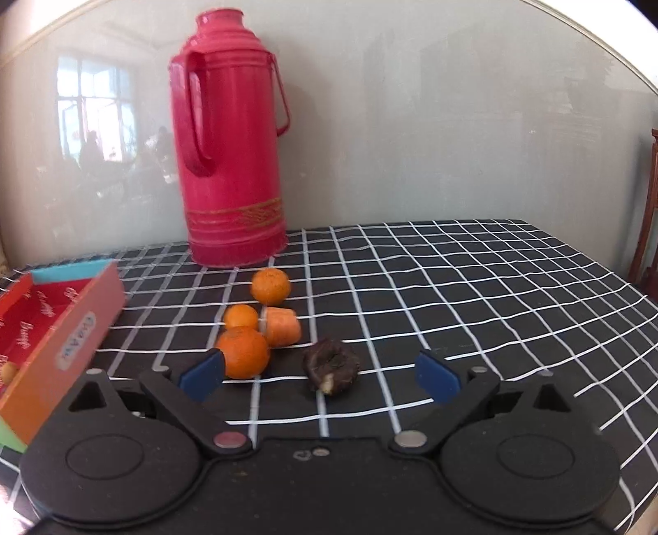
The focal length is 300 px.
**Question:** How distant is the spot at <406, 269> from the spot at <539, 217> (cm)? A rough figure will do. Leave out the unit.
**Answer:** 47

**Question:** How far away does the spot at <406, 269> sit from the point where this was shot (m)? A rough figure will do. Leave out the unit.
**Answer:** 0.37

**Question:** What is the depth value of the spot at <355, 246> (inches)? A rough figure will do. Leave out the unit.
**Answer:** 17

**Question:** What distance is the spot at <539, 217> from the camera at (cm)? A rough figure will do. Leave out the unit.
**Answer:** 57

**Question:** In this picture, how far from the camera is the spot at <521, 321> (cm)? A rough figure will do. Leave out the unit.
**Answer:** 26

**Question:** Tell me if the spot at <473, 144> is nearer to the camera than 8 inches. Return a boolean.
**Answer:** false

